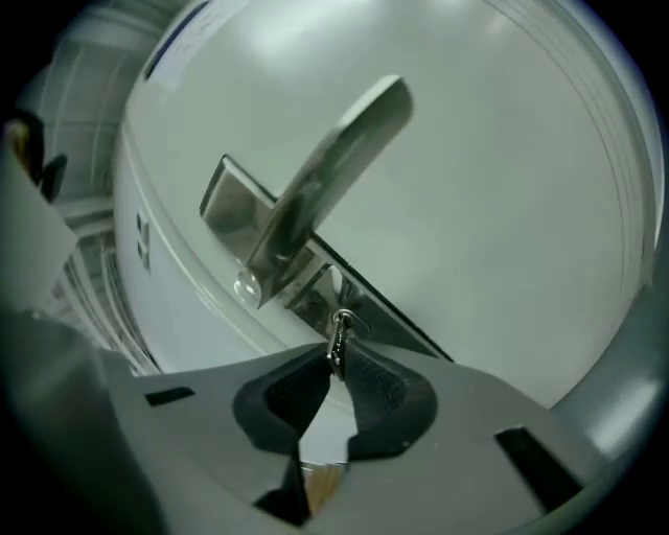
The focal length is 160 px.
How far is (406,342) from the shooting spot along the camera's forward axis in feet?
0.423

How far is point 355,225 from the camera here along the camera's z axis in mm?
115

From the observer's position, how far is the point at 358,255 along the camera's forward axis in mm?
120

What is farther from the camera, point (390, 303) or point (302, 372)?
point (390, 303)

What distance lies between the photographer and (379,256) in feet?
0.386

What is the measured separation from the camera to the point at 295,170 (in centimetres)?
11.0

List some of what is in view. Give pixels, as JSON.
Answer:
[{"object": "key", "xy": [338, 328]}, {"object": "lever handle", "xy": [332, 161]}, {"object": "lock plate", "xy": [310, 297]}]

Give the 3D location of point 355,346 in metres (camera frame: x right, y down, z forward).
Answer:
(0.013, 0.052, 0.094)

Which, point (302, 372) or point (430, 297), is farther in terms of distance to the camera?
point (430, 297)

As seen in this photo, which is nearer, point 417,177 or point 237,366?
point 237,366

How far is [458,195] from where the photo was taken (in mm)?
93

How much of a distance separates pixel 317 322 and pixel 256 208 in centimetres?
11.4

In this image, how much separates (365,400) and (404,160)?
6.55 inches

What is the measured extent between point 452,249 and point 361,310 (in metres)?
0.089

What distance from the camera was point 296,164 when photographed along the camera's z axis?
0.356 feet

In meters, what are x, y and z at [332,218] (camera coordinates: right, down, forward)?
(-0.002, -0.034, 0.117)

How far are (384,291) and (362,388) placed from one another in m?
0.073

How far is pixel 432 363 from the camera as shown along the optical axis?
0.212 feet
